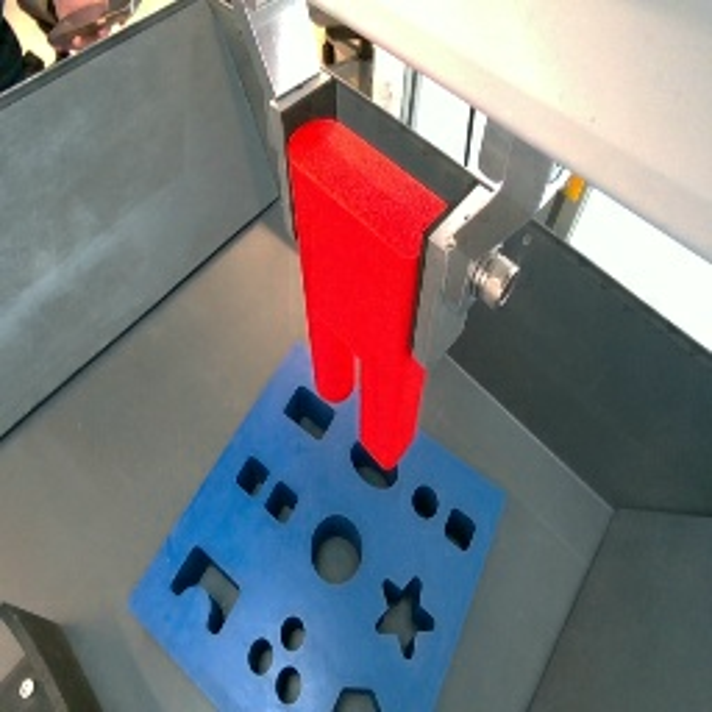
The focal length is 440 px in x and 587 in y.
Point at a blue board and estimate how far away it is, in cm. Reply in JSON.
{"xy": [301, 571], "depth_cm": 35.2}
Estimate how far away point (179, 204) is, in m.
0.53
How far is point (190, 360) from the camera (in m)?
0.49
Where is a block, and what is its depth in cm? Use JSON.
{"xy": [362, 221], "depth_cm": 11.5}
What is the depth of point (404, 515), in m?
0.37
